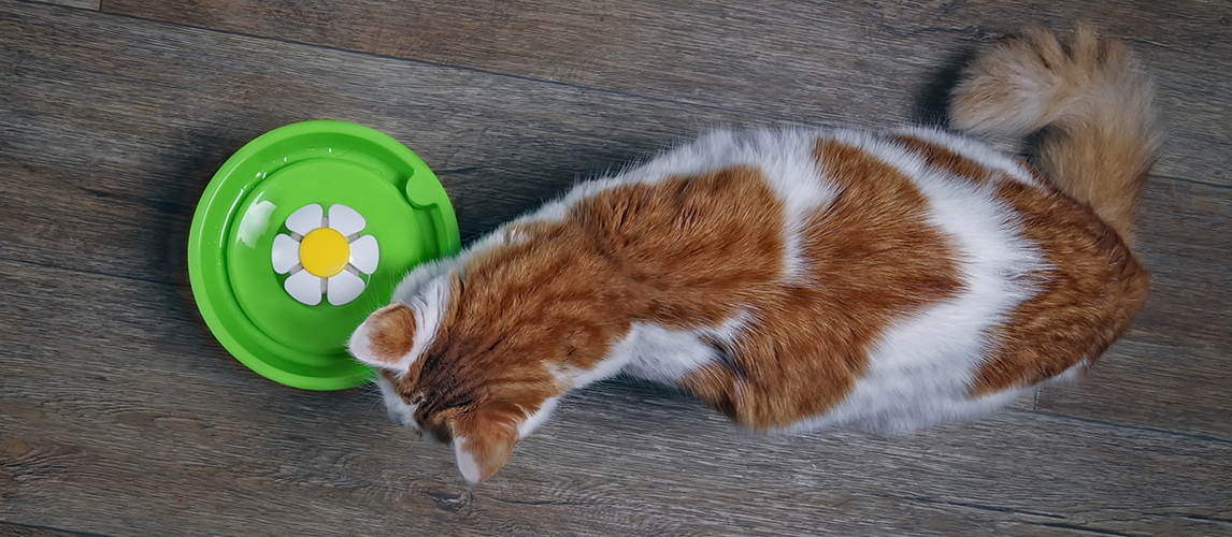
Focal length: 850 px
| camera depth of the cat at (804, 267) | 55.4 cm. |
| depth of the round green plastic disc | 68.1 cm. |
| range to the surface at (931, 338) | 56.0 cm. |
